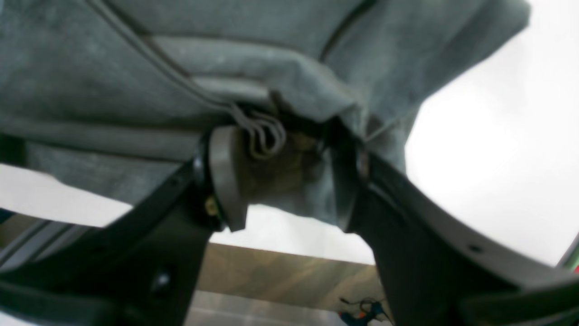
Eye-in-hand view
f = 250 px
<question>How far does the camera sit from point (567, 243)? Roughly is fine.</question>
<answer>0.15 m</answer>
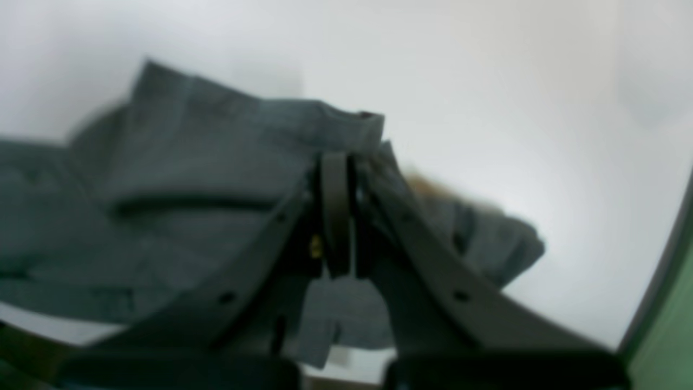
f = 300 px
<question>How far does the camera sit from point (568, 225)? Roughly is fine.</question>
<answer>0.20 m</answer>
